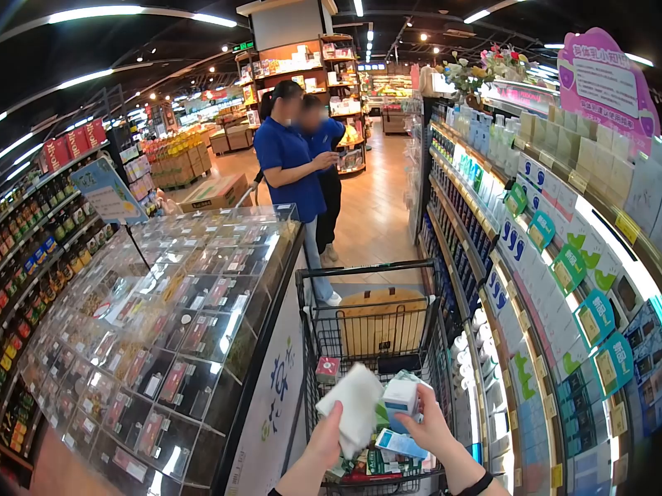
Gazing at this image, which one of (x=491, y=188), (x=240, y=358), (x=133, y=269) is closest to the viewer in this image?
(x=240, y=358)

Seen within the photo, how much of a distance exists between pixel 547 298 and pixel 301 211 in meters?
1.39

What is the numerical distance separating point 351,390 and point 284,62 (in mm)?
5111

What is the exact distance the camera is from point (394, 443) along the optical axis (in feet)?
1.63

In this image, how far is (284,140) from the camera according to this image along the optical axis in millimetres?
1330

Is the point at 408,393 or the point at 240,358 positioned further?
the point at 240,358

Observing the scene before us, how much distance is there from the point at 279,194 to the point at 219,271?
65.8 cm

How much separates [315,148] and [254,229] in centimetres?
85.3

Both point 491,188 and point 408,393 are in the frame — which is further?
point 491,188

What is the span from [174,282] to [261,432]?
80.0cm

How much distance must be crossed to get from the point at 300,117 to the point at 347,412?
1701 millimetres

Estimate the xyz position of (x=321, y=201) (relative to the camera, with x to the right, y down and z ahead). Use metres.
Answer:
(-0.066, -0.314, 1.700)

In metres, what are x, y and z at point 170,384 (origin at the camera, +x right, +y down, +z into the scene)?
(-0.499, 0.430, 0.596)

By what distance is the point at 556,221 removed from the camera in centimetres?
47.5

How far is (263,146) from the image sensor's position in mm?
1301

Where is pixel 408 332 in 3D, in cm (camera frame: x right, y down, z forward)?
(27.8, 29.9, 84.5)

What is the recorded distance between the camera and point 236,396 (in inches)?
27.40

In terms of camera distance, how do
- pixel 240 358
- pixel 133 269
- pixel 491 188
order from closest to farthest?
pixel 240 358 < pixel 491 188 < pixel 133 269

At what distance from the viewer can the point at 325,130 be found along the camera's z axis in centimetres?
180.6

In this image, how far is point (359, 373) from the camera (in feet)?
1.43

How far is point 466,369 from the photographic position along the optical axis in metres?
1.09

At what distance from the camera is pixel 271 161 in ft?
4.38
